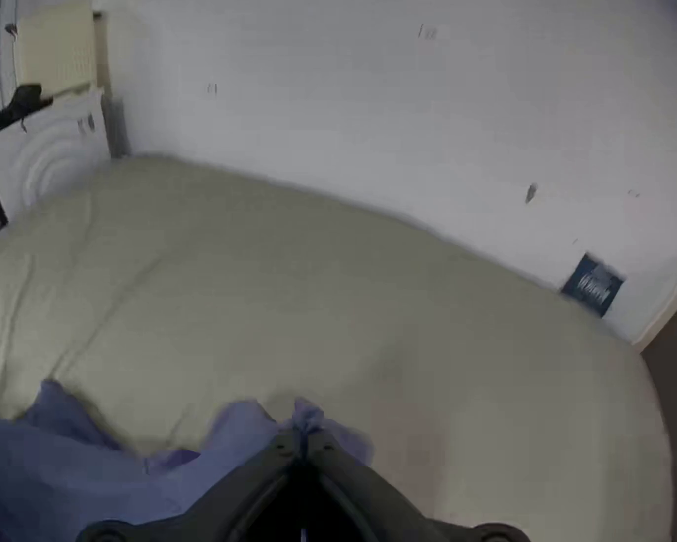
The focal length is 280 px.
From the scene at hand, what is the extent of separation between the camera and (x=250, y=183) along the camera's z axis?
0.752 m

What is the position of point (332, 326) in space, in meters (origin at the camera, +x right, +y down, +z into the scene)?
(-0.008, 0.078, 0.392)

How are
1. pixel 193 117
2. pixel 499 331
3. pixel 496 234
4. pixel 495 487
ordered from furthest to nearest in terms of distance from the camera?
pixel 193 117, pixel 496 234, pixel 499 331, pixel 495 487

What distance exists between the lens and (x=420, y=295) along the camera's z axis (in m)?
0.480

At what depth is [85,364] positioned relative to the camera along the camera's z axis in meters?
0.259

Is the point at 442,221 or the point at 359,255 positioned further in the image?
the point at 442,221

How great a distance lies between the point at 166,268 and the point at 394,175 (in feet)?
1.886

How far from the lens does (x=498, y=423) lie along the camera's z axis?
0.996 feet

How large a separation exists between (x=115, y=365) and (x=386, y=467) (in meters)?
0.359

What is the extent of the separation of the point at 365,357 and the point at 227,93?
0.862m

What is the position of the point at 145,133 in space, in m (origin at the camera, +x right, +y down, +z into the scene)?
(-0.810, -0.638, 0.944)

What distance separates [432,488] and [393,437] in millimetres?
77

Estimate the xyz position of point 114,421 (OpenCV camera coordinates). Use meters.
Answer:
(-0.255, 0.166, 0.218)

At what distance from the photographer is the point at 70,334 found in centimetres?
28.4

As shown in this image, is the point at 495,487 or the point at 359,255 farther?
the point at 359,255

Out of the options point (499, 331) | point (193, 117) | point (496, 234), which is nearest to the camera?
point (499, 331)

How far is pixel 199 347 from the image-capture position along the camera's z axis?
0.324 meters

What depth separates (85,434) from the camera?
181 millimetres

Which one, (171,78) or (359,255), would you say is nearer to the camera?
(359,255)

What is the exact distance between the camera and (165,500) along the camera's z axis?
0.158 m

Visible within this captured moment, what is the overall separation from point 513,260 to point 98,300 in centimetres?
92.7

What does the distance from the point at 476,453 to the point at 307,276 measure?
0.368 meters

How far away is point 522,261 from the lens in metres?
0.664
